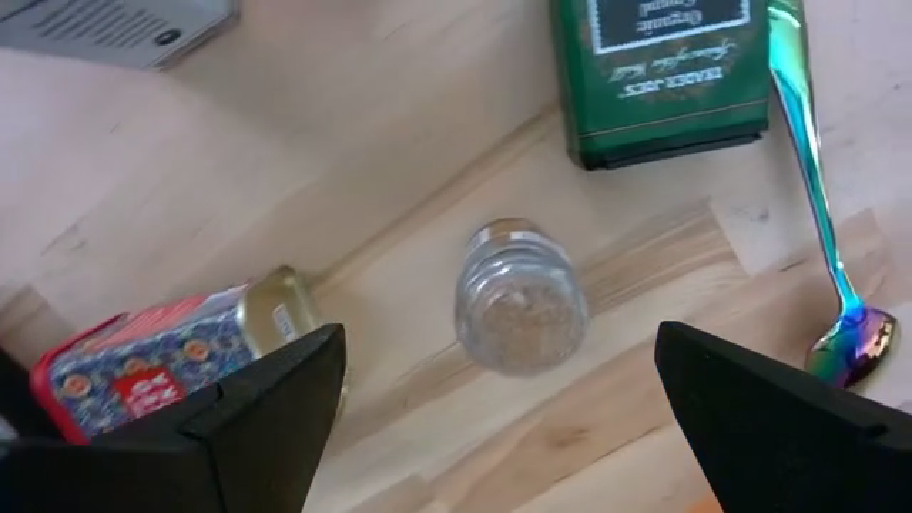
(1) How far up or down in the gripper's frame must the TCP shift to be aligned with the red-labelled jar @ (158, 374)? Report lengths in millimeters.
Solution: Move the gripper 29 mm down.
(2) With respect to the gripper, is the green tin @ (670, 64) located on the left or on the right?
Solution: For the green tin @ (670, 64), it's right.
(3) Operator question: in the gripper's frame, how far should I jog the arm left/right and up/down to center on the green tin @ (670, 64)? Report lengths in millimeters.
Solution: The gripper should go 49 mm right and 63 mm up.
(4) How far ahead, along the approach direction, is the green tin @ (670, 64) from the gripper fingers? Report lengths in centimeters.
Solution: 4 cm ahead.
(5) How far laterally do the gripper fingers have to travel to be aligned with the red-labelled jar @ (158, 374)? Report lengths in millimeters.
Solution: Should be 107 mm left.
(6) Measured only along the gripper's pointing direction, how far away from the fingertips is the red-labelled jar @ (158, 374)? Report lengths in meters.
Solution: 0.03 m forward.
